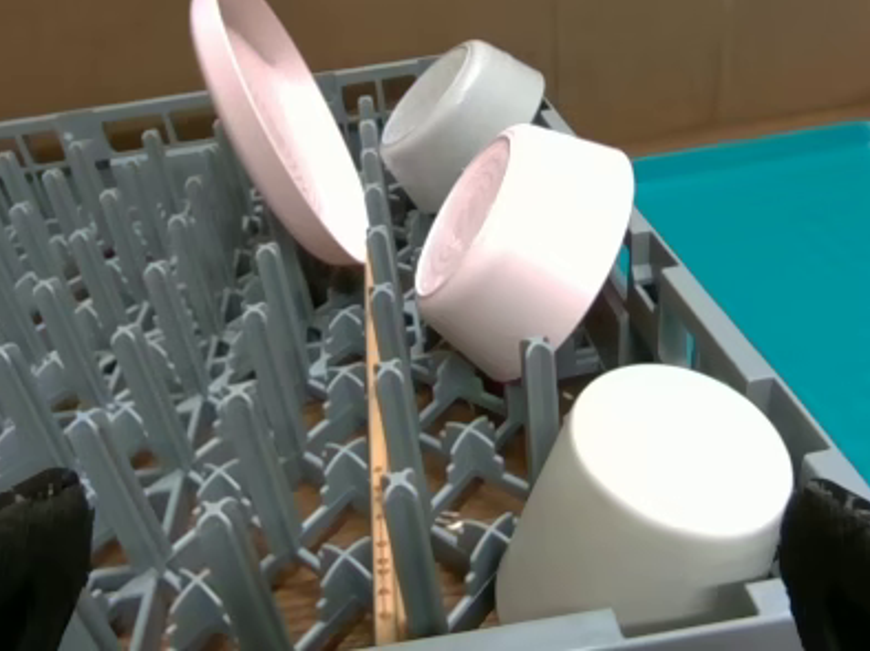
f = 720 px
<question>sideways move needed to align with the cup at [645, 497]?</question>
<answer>right: 49 millimeters</answer>
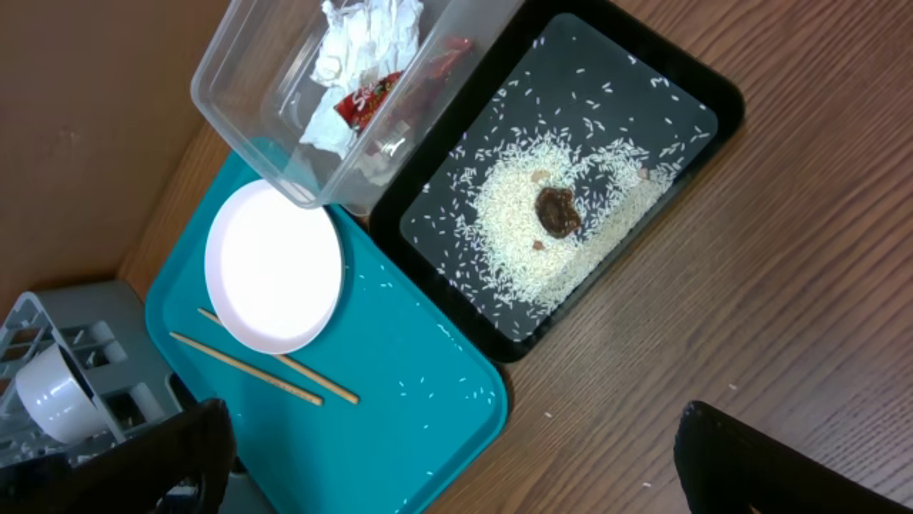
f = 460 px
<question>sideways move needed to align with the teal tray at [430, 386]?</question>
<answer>left: 24 millimeters</answer>
